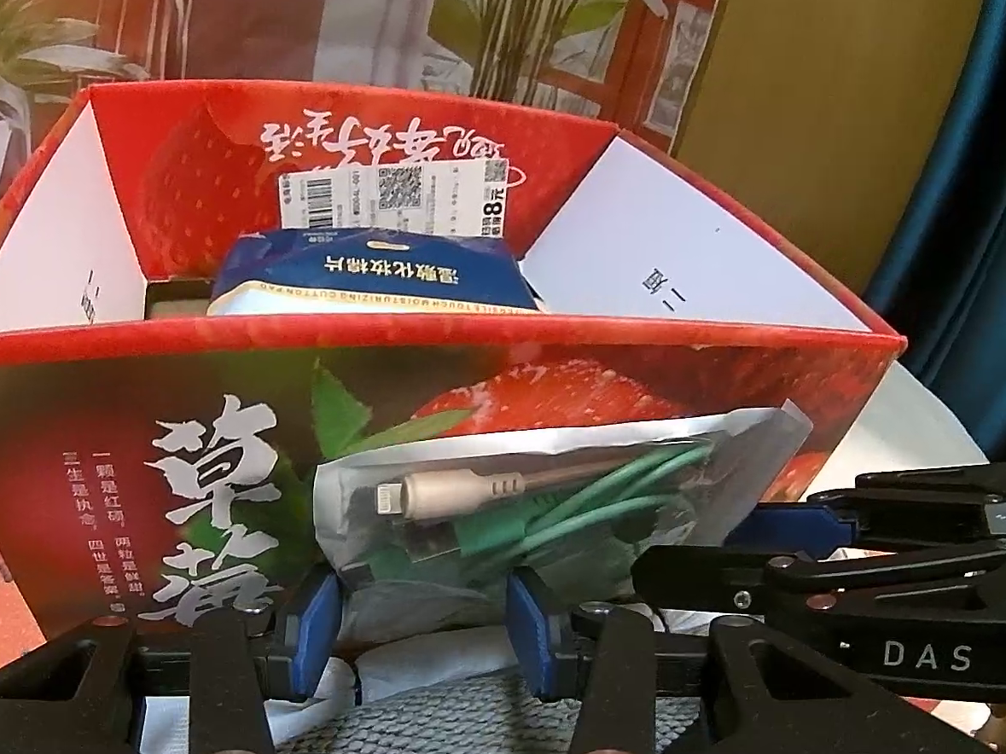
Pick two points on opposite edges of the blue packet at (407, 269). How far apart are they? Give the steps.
True size ≈ 13.2 cm
Opposite edges: (219, 271), (518, 269)
Apparent size = sqrt((518 - 219)^2 + (271 - 269)^2) = 299 px
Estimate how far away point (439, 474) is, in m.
0.138
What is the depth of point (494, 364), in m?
0.132
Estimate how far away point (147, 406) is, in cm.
11.4
